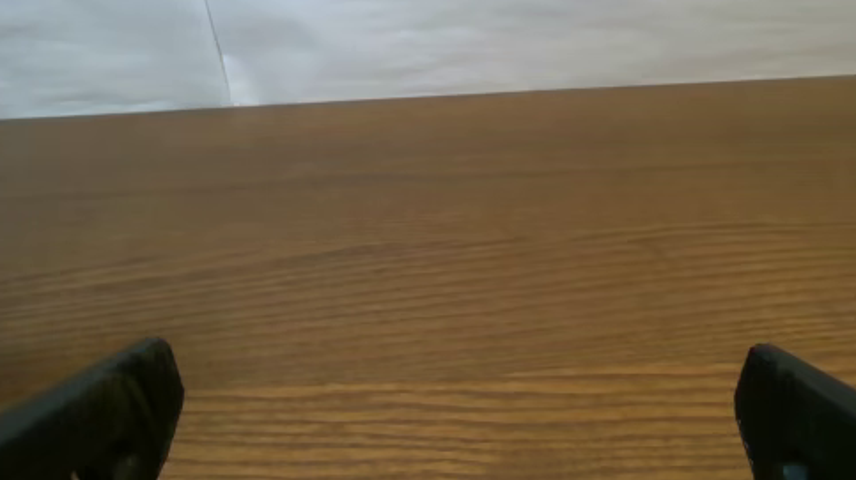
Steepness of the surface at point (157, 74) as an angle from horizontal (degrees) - 89°
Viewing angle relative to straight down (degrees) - 53°
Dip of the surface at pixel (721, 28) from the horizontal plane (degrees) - 89°
